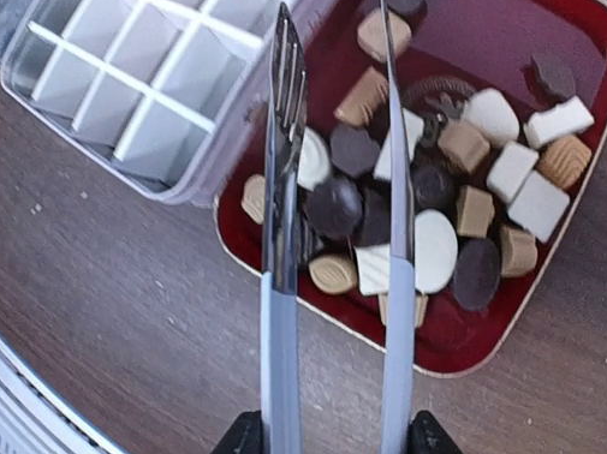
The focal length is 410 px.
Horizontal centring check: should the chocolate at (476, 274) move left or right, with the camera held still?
left
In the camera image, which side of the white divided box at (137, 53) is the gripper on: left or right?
right
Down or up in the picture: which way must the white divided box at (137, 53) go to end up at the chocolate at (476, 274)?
down
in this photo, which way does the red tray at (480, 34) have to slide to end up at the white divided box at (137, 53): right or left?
left
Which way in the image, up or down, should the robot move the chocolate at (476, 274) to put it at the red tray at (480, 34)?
up
